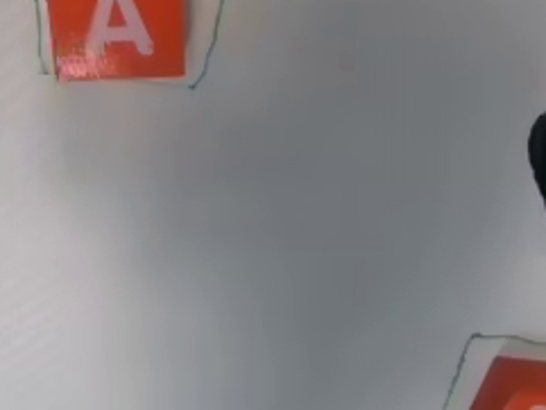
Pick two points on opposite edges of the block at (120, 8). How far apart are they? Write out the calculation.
Actual span ~ 3.1 cm
Endpoints: (49, 10), (187, 7)
Apparent span = sqrt((187 - 49)**2 + (10 - 7)**2) = 138 px
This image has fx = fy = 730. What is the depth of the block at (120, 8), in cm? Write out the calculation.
Distance from the camera = focal length * actual span / apparent span = 730 * 3.1 / 138 = 16.4 cm
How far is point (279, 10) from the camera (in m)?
0.179
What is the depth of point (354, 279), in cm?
21.8
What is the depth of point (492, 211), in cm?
21.0
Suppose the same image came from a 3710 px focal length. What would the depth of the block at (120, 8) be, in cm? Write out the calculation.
Distance from the camera = focal length * actual span / apparent span = 3710 * 3.1 / 138 = 83.3 cm
